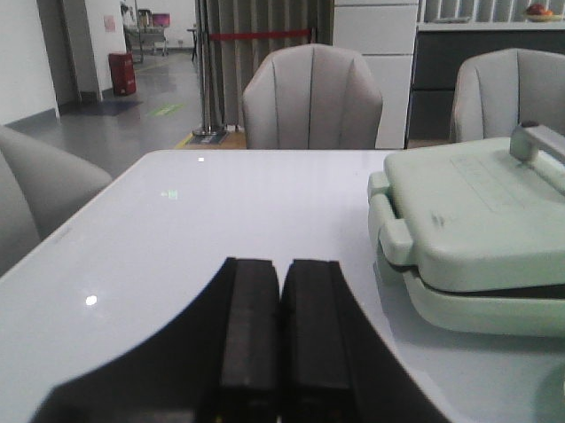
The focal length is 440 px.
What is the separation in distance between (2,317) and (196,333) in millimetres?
442

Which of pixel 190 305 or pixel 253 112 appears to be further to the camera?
pixel 253 112

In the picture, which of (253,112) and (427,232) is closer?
(427,232)

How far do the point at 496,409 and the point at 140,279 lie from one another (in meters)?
0.359

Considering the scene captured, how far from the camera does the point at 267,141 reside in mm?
1529

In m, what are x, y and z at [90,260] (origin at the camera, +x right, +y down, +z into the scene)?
(-0.229, 0.058, 0.528)

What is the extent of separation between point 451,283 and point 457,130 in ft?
3.194

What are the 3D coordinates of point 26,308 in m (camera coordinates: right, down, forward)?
(-0.254, 0.096, 0.443)

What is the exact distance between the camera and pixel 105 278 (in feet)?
1.611

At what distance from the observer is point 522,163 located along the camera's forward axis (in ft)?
1.482

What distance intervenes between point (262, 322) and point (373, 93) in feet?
4.684

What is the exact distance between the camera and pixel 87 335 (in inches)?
16.08

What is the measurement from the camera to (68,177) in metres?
0.726

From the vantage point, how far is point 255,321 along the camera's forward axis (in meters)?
0.086

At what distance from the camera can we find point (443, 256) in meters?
0.341

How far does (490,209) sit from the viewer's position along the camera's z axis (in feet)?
1.254

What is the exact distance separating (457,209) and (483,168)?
0.314 ft

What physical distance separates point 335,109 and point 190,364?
59.63 inches

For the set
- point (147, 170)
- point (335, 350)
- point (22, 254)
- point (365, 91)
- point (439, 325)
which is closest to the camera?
point (335, 350)

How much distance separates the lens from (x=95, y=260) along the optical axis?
528 mm

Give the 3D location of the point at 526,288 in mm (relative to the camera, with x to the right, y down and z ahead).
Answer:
(187, 59, 341)

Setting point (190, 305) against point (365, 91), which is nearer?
point (190, 305)

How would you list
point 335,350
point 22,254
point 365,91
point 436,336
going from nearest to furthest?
1. point 335,350
2. point 436,336
3. point 22,254
4. point 365,91
